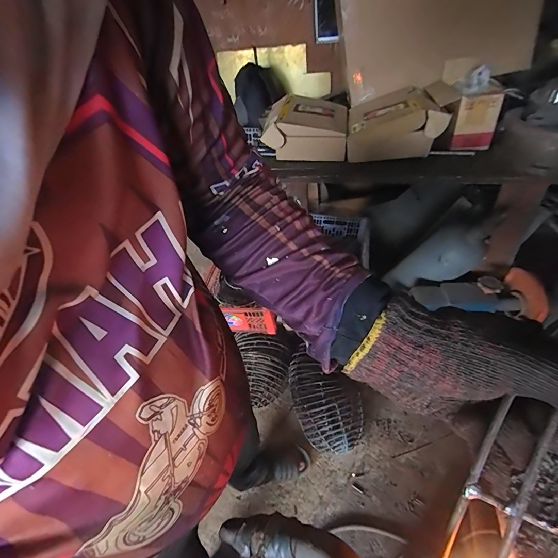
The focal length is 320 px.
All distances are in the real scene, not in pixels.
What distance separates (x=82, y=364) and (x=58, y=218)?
90 millimetres

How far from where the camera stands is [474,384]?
0.191 metres

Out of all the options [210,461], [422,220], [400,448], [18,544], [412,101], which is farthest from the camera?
[422,220]

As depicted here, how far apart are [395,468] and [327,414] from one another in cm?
29.0

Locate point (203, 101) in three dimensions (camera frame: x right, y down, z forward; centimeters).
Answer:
(-5.3, -12.4, 22.5)

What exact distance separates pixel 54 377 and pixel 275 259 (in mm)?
165

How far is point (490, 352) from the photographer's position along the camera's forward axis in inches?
7.57

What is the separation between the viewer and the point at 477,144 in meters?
0.973

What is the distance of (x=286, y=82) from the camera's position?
1.783 m

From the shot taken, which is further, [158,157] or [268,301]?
[268,301]

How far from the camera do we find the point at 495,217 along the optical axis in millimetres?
945

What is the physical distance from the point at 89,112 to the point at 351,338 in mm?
198

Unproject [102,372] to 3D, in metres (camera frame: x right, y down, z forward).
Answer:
(-0.110, 0.058, 0.201)

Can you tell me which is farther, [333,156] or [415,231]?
[415,231]

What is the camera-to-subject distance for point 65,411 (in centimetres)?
18.7

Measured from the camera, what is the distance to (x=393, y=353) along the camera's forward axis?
210 millimetres

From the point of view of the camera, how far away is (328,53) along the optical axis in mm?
1645

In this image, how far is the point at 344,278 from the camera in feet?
0.794

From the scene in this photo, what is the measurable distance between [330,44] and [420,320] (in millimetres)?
1852

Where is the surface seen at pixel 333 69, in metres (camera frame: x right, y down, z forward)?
(0.282, -1.078, 1.664)

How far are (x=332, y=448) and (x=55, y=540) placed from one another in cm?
100.8

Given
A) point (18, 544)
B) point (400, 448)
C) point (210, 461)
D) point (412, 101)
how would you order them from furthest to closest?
point (400, 448) → point (412, 101) → point (210, 461) → point (18, 544)
